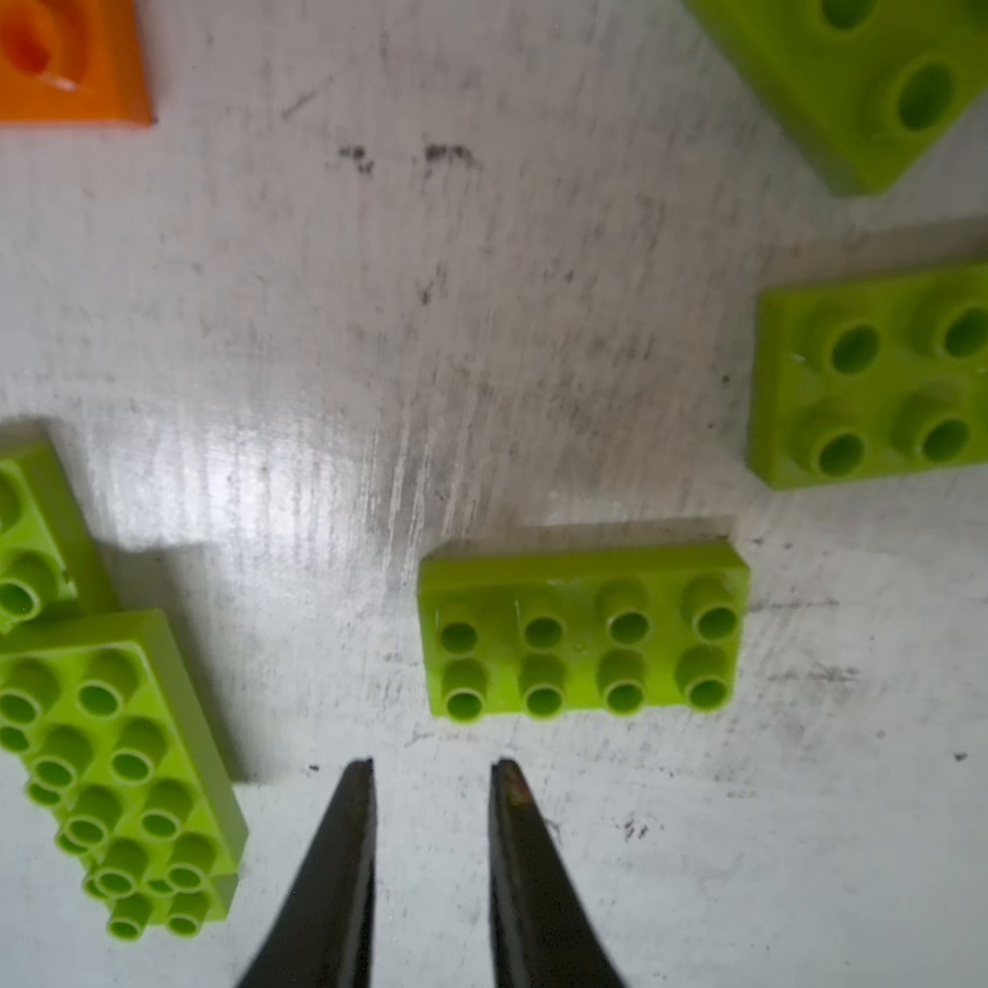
Q: Does the lime-green plastic studded brick at pixel (83, 684) measure over 2cm across? True or false?
A: true
Q: Looking at the picture, is the lime-green plastic studded brick at pixel (83, 684) down or up from the top lime-green brick at pixel (868, 73)? Just say which.
A: down
Q: which way does the lime-green plastic studded brick at pixel (83, 684) need to move to get to the top lime-green brick at pixel (868, 73)? left or right?
A: right
